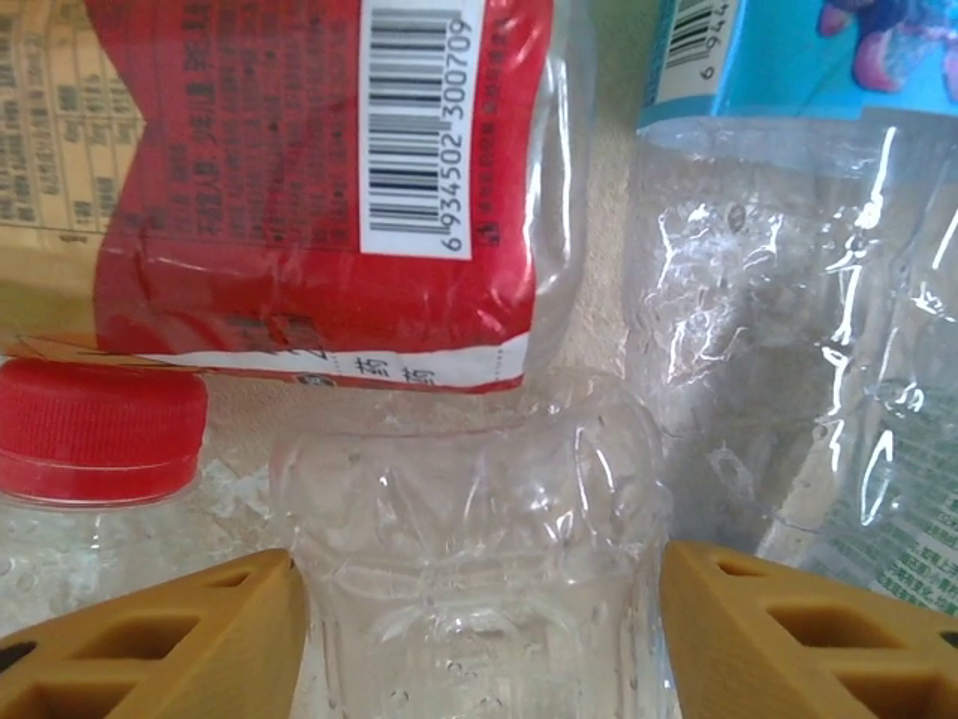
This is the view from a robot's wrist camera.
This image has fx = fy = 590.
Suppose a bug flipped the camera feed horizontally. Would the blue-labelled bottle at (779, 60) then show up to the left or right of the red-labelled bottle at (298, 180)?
left
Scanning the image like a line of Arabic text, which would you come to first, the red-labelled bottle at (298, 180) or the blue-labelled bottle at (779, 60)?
the blue-labelled bottle
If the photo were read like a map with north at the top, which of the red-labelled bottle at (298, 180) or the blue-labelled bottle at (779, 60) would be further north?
the blue-labelled bottle
